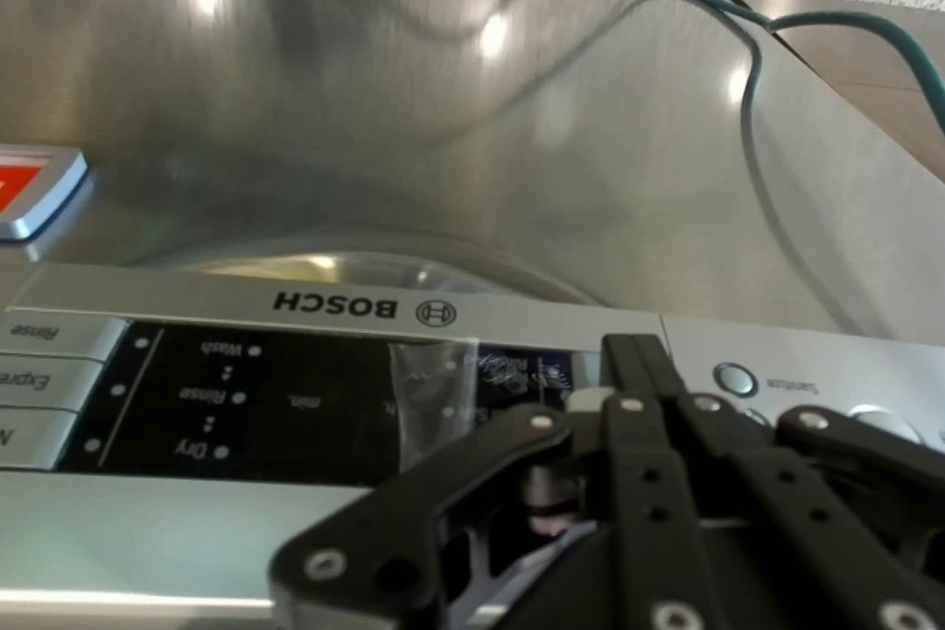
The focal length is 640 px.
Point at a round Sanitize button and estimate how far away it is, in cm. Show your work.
Position in the image: (735, 378)
Opposite edges: (714, 368), (757, 390)
Apparent size = √((757 − 714)² + (390 − 368)²) = 48 px
Physical size ≈ 1.3 cm
Depth = focal length × physical size / apparent size = 640 × 1.3 / 48 = 17.3 cm
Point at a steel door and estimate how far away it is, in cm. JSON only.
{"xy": [490, 184], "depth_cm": 29.7}
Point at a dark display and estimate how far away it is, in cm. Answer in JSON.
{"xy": [297, 411], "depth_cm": 16.0}
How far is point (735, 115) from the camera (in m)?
0.406
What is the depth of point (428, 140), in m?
0.324
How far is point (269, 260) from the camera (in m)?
0.229
